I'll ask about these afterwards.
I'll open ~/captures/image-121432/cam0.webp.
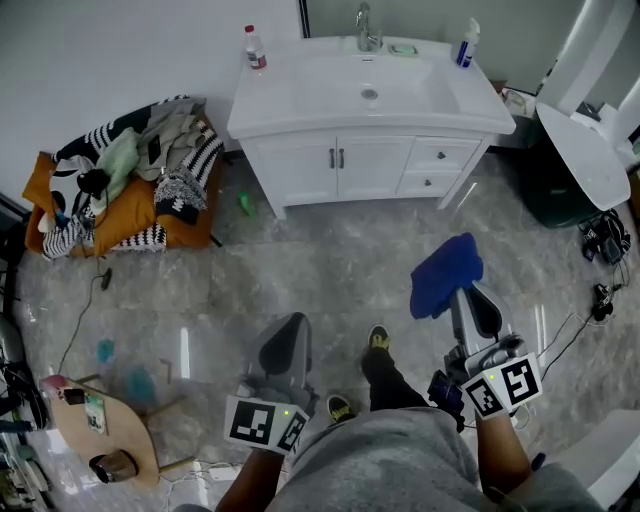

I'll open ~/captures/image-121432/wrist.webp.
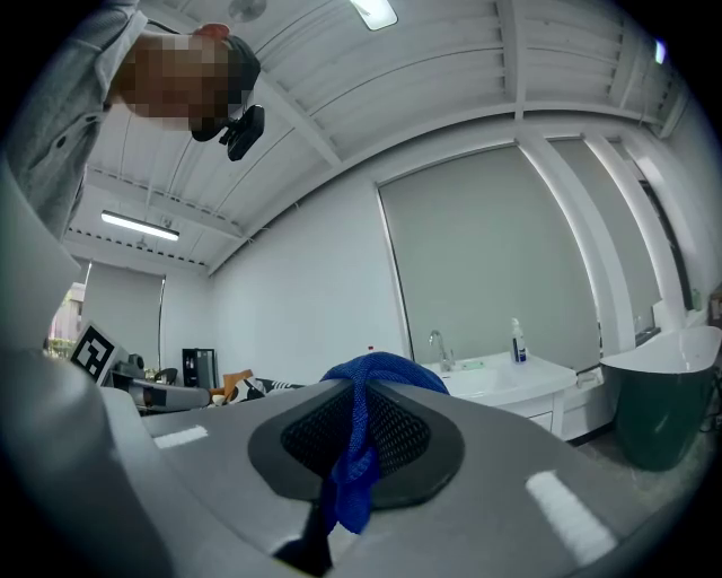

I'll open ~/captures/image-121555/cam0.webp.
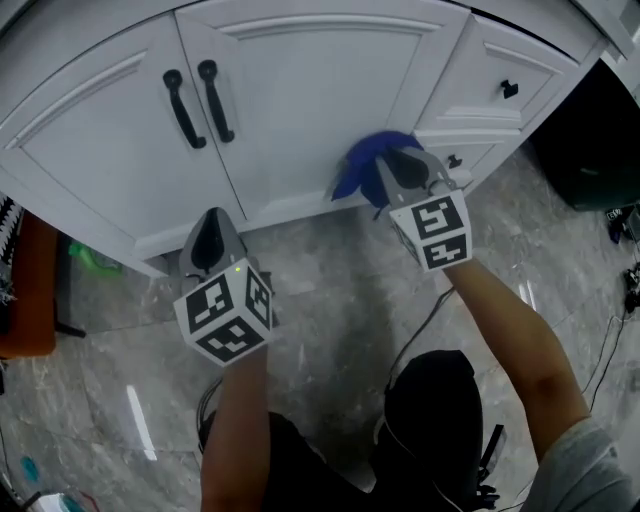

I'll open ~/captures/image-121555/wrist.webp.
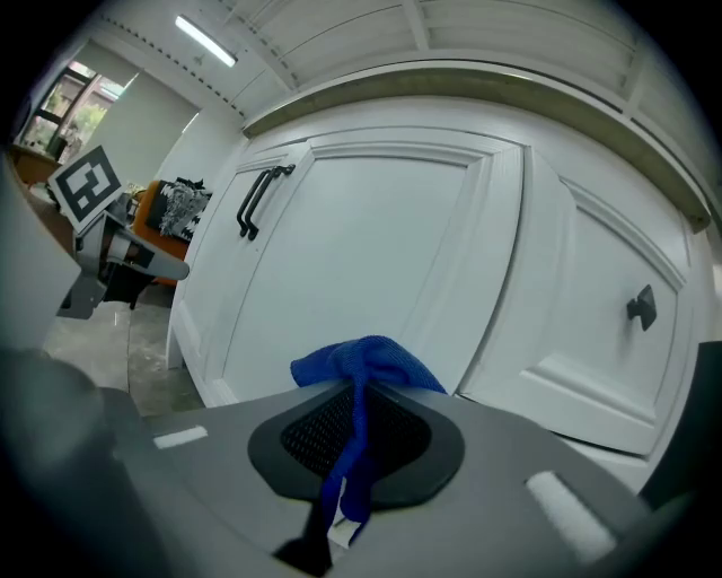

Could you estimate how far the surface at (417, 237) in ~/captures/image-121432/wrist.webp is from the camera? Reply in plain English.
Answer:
The surface at (417, 237) in ~/captures/image-121432/wrist.webp sits 1.35 m from the camera.
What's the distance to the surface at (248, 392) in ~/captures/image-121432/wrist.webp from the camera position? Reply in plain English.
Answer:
In camera coordinates, the surface at (248, 392) in ~/captures/image-121432/wrist.webp has a depth of 1.14 m.
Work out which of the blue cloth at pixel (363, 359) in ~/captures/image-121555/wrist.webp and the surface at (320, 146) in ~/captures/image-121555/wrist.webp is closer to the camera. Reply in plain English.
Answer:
Between the blue cloth at pixel (363, 359) in ~/captures/image-121555/wrist.webp and the surface at (320, 146) in ~/captures/image-121555/wrist.webp, the one that comes first in depth is the blue cloth at pixel (363, 359) in ~/captures/image-121555/wrist.webp.
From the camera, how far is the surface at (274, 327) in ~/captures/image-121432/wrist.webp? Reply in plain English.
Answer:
Along the camera's viewing axis, the surface at (274, 327) in ~/captures/image-121432/wrist.webp is 1.79 m out.
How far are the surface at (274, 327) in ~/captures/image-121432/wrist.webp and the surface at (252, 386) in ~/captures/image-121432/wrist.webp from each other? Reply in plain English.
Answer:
distance from the surface at (274, 327) in ~/captures/image-121432/wrist.webp to the surface at (252, 386) in ~/captures/image-121432/wrist.webp is roughly 0.68 m
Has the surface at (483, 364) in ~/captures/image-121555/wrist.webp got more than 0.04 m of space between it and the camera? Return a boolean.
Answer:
true
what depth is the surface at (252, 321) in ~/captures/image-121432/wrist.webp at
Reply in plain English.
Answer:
The depth at the surface at (252, 321) in ~/captures/image-121432/wrist.webp is 2.06 m.
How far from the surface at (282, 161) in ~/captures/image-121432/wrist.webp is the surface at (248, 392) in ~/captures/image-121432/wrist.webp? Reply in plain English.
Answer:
The segment joining the surface at (248, 392) in ~/captures/image-121432/wrist.webp and the surface at (282, 161) in ~/captures/image-121432/wrist.webp has a length of 2.22 m.
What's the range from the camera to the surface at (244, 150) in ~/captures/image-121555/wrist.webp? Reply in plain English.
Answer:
From where the picture was taken, the surface at (244, 150) in ~/captures/image-121555/wrist.webp is about 0.33 m away.
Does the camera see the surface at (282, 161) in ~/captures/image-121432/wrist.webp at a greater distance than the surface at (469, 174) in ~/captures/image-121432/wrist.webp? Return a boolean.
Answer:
true
